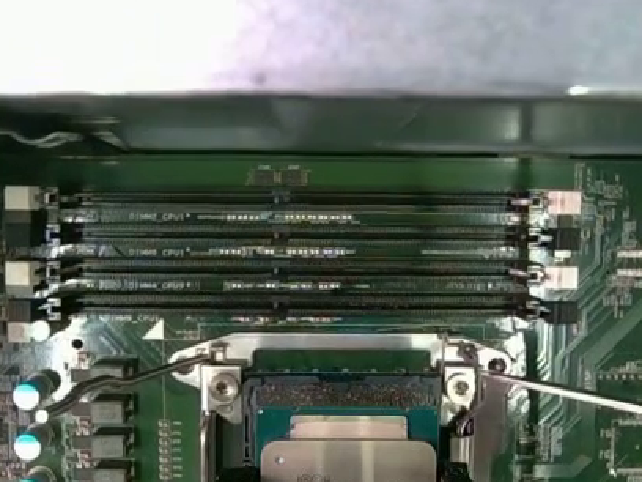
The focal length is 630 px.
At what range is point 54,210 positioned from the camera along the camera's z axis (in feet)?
0.568

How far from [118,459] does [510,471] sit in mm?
119

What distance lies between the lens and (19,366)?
184 millimetres

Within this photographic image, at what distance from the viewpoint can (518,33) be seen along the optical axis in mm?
36

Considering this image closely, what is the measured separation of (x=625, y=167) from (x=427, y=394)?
90mm

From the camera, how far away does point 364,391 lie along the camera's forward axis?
7.03 inches

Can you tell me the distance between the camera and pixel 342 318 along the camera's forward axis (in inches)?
7.34

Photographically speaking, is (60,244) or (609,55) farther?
(60,244)

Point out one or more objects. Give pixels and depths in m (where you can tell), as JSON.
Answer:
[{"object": "thin socket lever", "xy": [582, 396], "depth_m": 0.192}, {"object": "open socket", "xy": [335, 399]}]

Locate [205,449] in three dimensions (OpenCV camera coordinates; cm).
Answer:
(-3.4, 6.2, 18.4)

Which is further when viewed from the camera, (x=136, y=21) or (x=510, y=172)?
(x=510, y=172)

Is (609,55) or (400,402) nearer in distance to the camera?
(609,55)

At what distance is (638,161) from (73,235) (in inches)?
6.65

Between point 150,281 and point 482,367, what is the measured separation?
0.102m

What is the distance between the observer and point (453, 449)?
18.5 centimetres

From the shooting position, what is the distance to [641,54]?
37 mm

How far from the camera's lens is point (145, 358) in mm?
186

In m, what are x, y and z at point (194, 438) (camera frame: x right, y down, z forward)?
(-0.038, 0.060, 0.188)
